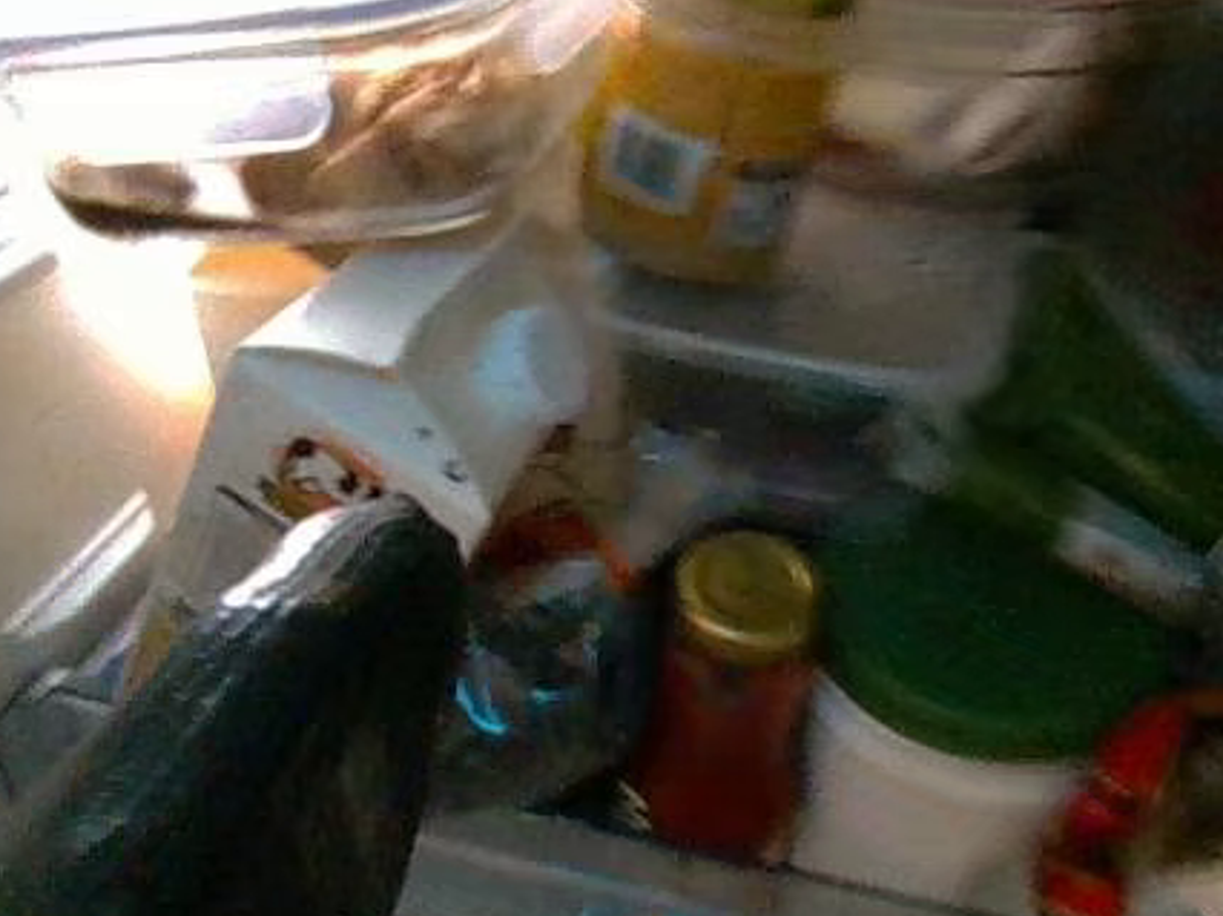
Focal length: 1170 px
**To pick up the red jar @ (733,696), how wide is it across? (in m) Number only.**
0.040

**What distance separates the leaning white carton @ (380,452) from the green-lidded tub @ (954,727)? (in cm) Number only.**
15.6

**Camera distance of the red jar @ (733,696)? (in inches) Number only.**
11.9

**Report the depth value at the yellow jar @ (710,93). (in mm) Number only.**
298

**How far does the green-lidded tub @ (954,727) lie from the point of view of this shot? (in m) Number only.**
0.296

